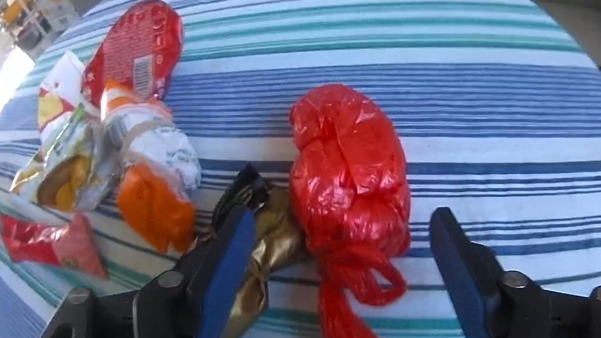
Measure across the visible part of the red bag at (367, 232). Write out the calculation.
Actual span ~ 3.6 cm
Edge pixels: (306, 240), (409, 227)
Span in pixels = sqrt((409 - 306)**2 + (240 - 227)**2) = 104 px
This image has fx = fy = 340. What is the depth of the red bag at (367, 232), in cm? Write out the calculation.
Distance = focal length * actual span / span in pixels = 340 * 3.6 / 104 = 11.8 cm
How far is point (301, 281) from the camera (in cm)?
12.7
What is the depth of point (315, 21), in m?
0.22
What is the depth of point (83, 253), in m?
0.14
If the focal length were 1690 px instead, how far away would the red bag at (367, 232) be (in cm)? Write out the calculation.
Distance = focal length * actual span / span in pixels = 1690 * 3.6 / 104 = 58.5 cm
